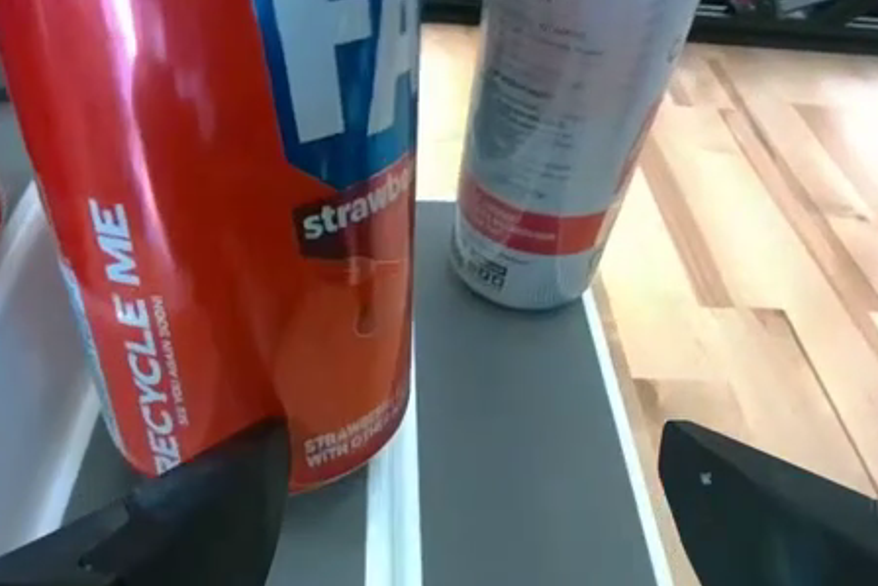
**Question:** If the grey-and-red slim can seen at (561, 134) were pushed sideways until it fit snugly against the red Fanta can seen at (208, 210), which way would it travel in the photo, right or left?
**Answer:** Left

**Question:** Suppose a calibration error shifted a marker from the red Fanta can seen at (208, 210) to the grey-and-red slim can seen at (561, 134). In which direction is the shift, right or left?
**Answer:** Right

